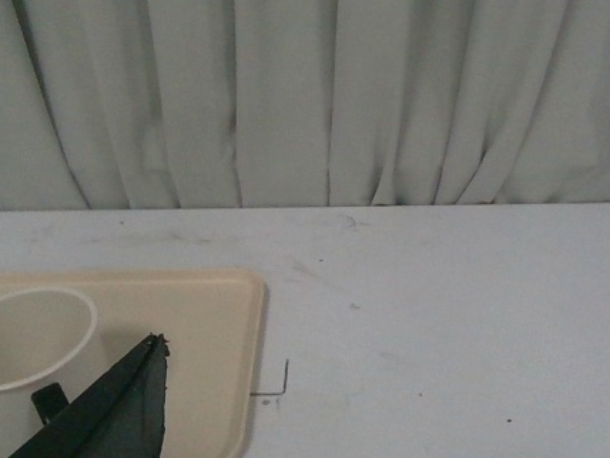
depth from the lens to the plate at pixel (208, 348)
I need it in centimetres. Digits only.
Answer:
47.5
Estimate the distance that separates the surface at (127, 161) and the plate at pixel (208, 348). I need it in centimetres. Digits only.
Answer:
24.9
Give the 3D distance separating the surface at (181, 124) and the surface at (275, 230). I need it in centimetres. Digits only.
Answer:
15.0
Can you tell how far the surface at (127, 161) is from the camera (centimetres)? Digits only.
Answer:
61.8
